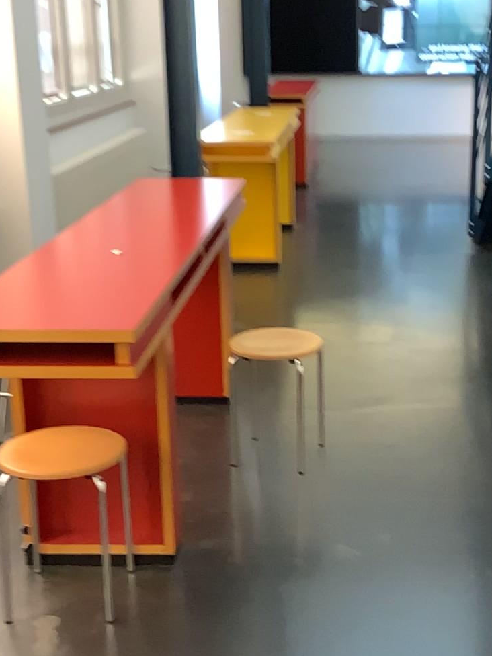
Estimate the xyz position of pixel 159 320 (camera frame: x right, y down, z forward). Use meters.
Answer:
(-0.22, -0.02, 2.75)

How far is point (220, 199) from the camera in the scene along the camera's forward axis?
168 inches

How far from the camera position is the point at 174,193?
14.1 ft

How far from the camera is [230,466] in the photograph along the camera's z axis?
13.1ft

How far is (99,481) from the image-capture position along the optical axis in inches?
130

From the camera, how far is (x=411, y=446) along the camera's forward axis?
4.07m

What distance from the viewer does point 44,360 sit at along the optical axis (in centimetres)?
261

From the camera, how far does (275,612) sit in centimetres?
299

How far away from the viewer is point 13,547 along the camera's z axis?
3412 mm

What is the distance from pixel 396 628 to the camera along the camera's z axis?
2.89 m
